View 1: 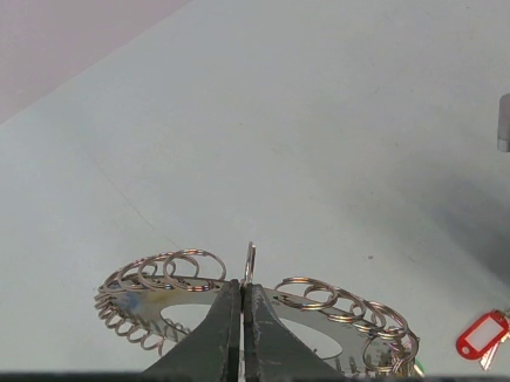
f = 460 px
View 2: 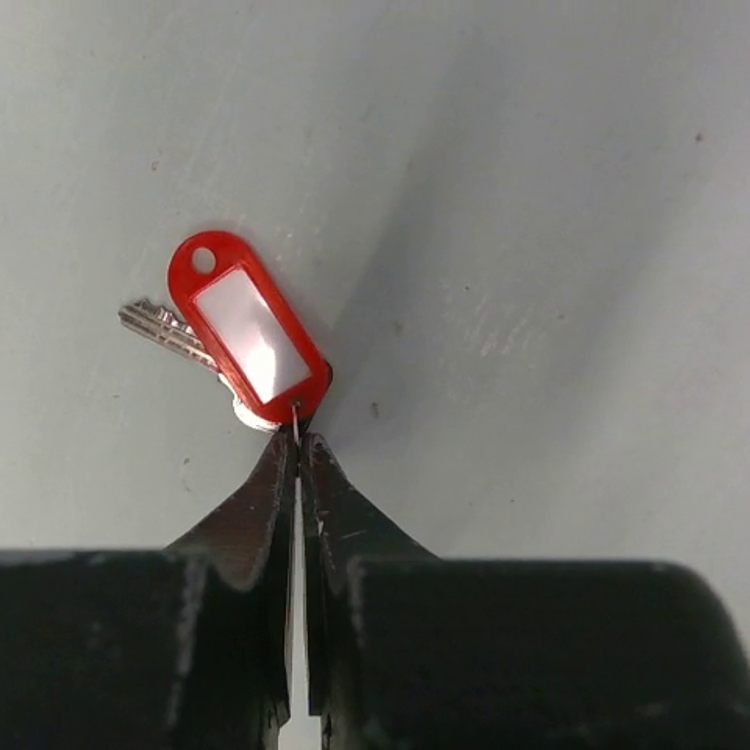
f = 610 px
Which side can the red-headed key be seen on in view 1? Right.
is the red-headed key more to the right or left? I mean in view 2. Left.
